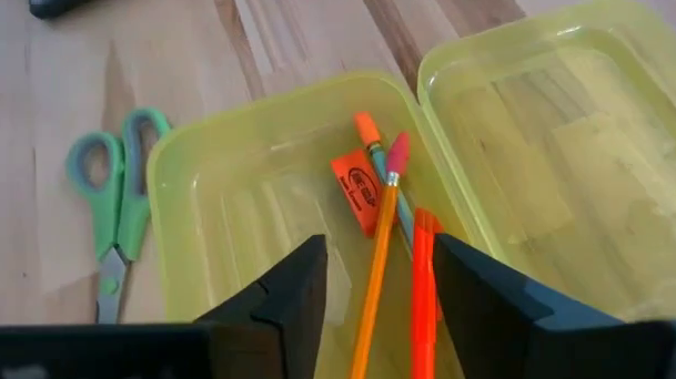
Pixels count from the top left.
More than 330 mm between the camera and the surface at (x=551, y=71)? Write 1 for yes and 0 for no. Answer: 0
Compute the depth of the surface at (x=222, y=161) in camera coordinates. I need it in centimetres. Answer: 23.4 cm
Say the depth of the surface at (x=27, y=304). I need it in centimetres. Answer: 23.0 cm
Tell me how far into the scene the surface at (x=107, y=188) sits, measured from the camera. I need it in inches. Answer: 9.5 in
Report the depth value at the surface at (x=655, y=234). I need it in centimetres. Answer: 17.1 cm
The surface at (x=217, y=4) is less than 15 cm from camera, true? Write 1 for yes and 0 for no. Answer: 0
